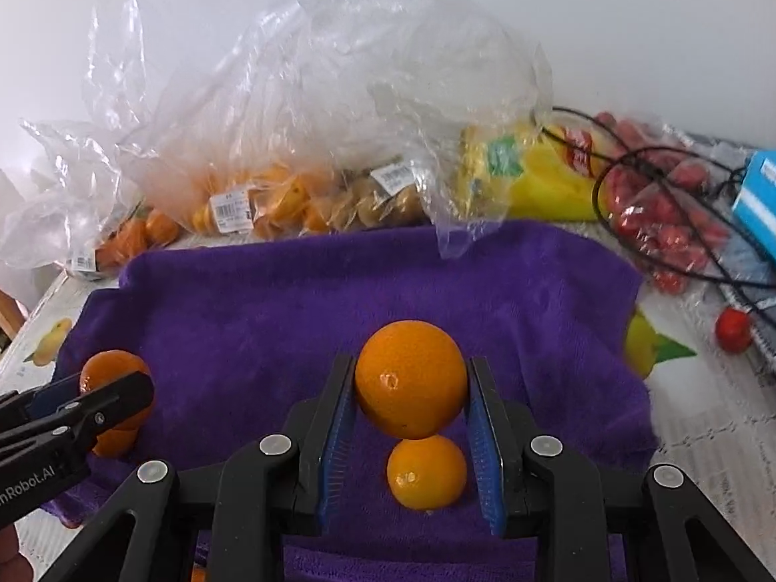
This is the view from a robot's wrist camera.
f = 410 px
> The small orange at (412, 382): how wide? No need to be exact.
1in.
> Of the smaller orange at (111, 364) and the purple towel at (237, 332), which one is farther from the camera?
The purple towel.
